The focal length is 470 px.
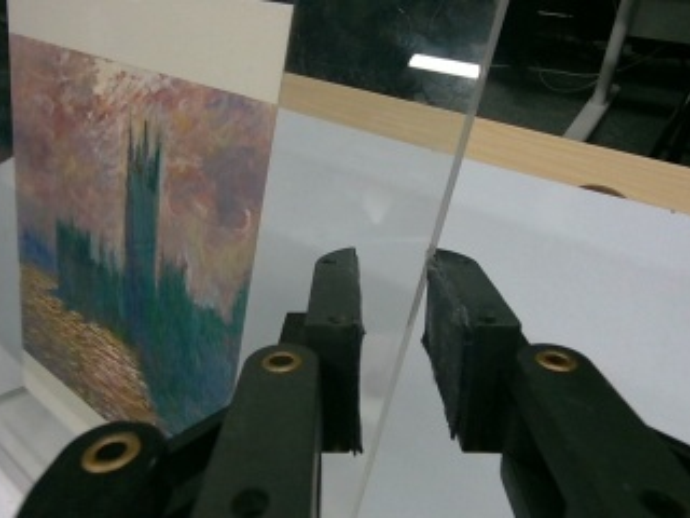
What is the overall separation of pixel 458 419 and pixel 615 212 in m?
0.338

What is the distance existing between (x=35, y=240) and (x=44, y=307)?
1.16 inches

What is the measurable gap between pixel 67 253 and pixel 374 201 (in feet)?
0.469

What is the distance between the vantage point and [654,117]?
1.476m

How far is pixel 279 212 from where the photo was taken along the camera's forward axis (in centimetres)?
10.9

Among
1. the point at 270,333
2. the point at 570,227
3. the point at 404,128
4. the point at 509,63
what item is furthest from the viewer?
the point at 509,63

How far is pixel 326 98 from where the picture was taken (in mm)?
96

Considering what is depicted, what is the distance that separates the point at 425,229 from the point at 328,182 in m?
0.023

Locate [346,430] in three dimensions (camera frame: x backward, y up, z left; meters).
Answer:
(-0.079, -0.029, 0.000)

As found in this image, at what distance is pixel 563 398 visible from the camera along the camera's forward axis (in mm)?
61

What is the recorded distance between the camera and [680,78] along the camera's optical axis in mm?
1611

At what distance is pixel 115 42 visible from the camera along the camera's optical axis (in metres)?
0.141

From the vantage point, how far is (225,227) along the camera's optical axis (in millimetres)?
125

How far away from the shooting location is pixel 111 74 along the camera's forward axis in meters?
0.147

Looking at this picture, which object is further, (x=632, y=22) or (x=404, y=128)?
(x=632, y=22)

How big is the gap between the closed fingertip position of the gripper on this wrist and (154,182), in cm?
8.1

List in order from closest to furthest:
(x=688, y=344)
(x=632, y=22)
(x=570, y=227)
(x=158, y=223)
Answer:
1. (x=158, y=223)
2. (x=688, y=344)
3. (x=570, y=227)
4. (x=632, y=22)

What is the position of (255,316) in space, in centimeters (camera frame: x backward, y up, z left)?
(-12.3, -1.5, 2.3)

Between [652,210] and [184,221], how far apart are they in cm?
35.2

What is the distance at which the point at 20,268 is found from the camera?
20.2 centimetres

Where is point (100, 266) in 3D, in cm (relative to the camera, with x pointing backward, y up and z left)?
(-17.2, -0.3, 8.9)

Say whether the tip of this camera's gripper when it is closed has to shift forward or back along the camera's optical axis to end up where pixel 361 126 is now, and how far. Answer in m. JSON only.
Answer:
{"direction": "back", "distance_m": 0.020}

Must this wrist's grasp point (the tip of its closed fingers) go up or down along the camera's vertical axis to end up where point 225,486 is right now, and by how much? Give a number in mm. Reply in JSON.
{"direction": "down", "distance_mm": 17}

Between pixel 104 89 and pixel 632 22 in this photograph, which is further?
pixel 632 22

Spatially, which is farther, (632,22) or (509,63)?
(509,63)

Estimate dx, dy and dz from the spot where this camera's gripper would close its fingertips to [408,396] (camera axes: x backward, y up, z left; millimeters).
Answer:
(-165, -75, -27)

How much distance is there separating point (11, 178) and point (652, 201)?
1.457ft
